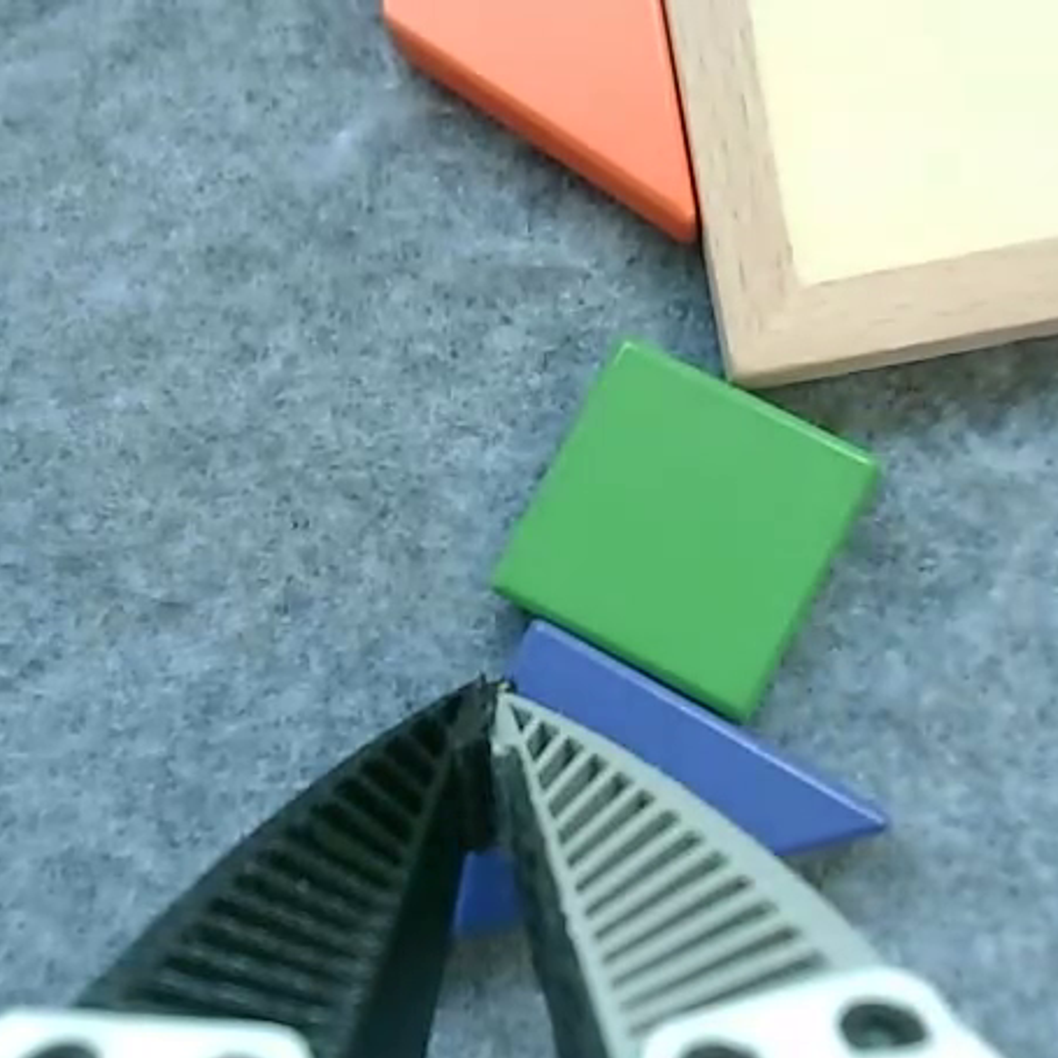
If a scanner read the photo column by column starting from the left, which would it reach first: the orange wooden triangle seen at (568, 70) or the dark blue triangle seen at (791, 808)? the orange wooden triangle
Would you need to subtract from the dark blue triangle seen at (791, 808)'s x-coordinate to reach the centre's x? yes
